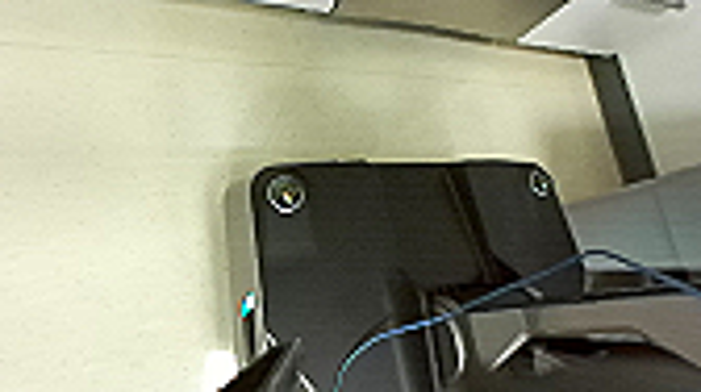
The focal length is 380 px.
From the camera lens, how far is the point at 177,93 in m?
0.840

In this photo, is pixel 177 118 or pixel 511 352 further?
pixel 177 118

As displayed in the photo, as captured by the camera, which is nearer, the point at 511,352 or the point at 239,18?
the point at 511,352

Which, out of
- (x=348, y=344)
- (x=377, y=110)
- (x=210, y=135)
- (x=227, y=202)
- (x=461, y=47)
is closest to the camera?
(x=348, y=344)

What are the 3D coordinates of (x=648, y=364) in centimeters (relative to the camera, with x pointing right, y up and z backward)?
(23.4, -13.3, -29.8)

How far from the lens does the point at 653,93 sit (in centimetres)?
126.3

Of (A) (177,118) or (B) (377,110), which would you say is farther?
(B) (377,110)

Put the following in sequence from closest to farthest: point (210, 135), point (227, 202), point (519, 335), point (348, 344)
point (519, 335), point (348, 344), point (227, 202), point (210, 135)

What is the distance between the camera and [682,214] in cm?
83.1

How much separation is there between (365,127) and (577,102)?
916mm

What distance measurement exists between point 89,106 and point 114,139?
0.083 meters

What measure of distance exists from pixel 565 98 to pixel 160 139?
4.398 ft

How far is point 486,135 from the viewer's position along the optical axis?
1181 millimetres

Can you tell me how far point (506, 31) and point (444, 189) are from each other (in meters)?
0.673

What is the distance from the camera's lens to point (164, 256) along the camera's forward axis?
2.503 ft

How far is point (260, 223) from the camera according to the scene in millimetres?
550

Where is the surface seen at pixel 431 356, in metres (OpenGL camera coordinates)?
(0.112, -0.222, -0.524)

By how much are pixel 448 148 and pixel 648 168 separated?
2.426 feet

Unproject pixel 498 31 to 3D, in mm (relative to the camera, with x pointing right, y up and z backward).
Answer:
(437, 489, -1123)

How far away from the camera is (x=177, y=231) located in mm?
782

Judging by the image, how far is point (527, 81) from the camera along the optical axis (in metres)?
1.319

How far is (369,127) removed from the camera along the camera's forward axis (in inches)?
39.83

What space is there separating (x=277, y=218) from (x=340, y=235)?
0.099 metres
